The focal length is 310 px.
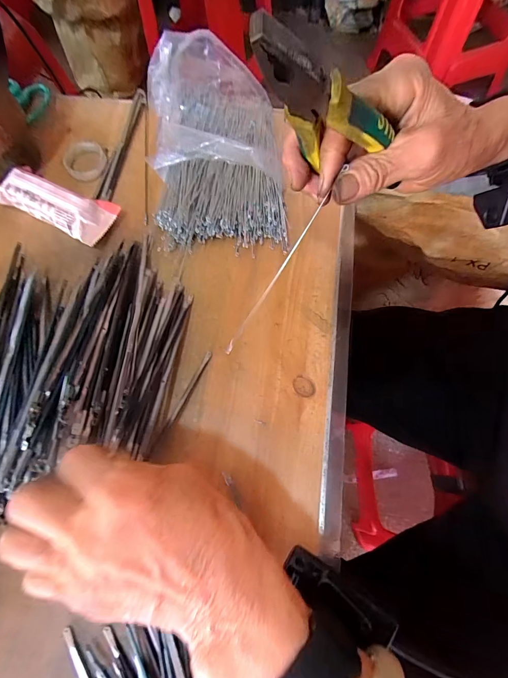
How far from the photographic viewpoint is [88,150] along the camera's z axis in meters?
0.38

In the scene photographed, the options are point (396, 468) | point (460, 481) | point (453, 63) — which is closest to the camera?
point (460, 481)

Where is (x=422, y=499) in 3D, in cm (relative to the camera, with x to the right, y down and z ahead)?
(41.6, 39.9, 74.2)

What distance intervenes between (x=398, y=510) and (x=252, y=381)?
70.7 centimetres

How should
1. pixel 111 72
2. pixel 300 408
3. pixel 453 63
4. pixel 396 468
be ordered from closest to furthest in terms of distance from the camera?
pixel 300 408, pixel 396 468, pixel 453 63, pixel 111 72

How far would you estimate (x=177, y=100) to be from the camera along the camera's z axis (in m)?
0.35

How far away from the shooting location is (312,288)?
30.7 centimetres

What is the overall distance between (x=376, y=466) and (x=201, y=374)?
70.1 centimetres

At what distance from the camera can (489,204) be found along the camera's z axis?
25.0 cm

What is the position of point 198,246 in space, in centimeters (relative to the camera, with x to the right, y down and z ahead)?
(-5.6, -9.3, 32.8)

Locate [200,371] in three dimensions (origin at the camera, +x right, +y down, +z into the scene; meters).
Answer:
(-0.048, 0.031, 0.280)

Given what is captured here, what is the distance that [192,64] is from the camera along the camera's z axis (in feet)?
1.12

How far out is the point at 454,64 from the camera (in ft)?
3.86

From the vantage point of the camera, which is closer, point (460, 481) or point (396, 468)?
point (460, 481)

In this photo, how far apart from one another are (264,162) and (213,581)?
345 millimetres

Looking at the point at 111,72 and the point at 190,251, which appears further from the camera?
the point at 111,72

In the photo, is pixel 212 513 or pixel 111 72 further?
pixel 111 72

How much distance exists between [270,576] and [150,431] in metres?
0.14

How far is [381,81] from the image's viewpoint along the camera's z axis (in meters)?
0.18

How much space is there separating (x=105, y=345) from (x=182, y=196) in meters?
0.17

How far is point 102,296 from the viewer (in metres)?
0.28

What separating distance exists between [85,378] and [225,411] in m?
0.11

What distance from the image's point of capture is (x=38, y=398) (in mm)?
236
